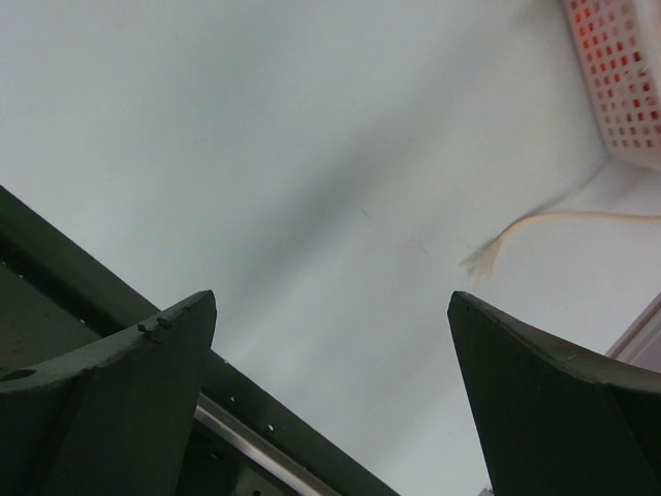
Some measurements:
[request] The point at (228, 66) to the point at (235, 329), how far? In m, please. A rough figure will do. Leave out the unit.
[reply] 0.20
[request] please estimate depth for the point at (343, 271)
In m, please. A rough figure will do. Leave out the unit.
[reply] 0.33
[request] Give me the depth of the point at (235, 329). In m, please. A rough figure will do. Leave out the unit.
[reply] 0.32
